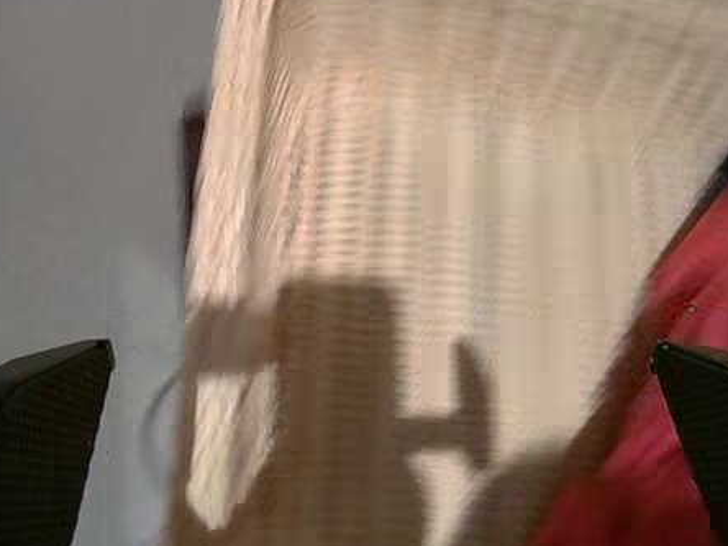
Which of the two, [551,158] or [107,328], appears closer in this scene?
[551,158]

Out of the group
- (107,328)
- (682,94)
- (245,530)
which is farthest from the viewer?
(107,328)

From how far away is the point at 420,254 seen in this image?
0.267 metres

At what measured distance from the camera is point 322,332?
0.247m

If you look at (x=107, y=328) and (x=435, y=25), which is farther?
(x=107, y=328)

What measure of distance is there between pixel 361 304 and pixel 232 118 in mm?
89

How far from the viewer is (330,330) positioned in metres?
0.249

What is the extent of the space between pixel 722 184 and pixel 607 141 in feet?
0.187

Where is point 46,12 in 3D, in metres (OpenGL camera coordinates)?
(-0.335, 0.276, -0.659)

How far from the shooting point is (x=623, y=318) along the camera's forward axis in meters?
0.281

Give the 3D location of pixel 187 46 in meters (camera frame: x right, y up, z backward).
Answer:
(-0.182, 0.234, -0.657)

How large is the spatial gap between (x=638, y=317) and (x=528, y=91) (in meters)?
0.107

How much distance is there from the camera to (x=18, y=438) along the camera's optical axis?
0.079m

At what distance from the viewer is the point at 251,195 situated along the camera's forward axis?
0.203 m

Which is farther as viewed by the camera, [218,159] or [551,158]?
[551,158]

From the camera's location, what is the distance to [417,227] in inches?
10.59

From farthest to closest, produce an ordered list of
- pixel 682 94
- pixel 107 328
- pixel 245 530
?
1. pixel 107 328
2. pixel 682 94
3. pixel 245 530

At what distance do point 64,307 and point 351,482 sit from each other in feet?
1.519

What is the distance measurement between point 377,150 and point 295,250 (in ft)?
0.191

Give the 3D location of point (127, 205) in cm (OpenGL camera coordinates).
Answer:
(-23.5, 6.7, -62.3)

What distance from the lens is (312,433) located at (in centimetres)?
23.7

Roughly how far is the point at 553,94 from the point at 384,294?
0.112 m

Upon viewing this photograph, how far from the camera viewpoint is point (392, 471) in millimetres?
243
